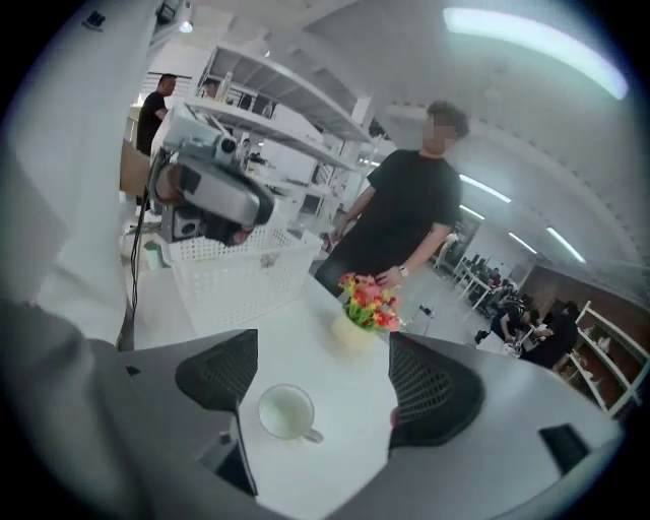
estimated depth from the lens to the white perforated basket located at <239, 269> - 10.1 inches
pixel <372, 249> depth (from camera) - 33.6 inches
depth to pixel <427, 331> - 75.1 inches
